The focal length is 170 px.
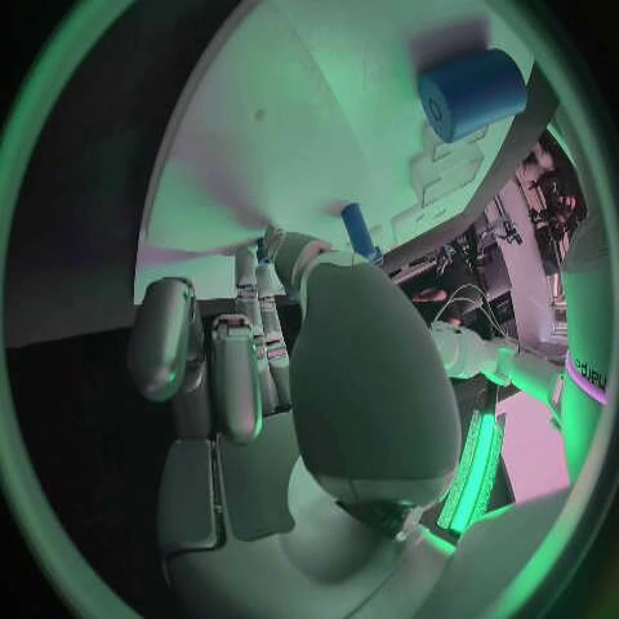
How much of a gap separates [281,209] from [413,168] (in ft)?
0.38

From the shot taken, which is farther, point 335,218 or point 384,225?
point 384,225

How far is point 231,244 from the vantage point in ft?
0.40

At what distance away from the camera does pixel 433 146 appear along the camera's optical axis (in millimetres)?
83

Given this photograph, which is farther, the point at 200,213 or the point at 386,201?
the point at 386,201

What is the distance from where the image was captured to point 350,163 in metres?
0.10

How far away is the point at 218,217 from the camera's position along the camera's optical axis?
0.09m

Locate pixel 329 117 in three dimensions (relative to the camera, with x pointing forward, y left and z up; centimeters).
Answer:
(6.4, -1.1, 7.3)

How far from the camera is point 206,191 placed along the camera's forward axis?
7.1 centimetres

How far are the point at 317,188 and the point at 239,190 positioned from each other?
52 millimetres

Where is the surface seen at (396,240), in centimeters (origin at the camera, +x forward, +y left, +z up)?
(27.3, -16.0, 9.5)

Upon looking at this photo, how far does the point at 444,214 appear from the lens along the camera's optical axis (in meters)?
0.22

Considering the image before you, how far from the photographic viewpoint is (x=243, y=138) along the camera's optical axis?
2.29 inches

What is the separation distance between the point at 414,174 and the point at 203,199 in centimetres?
16.2

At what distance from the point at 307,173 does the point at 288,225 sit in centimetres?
4.2

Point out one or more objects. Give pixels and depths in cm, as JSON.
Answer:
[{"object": "pin", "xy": [357, 231], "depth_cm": 12.1}]

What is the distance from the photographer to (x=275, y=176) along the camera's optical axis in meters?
0.08
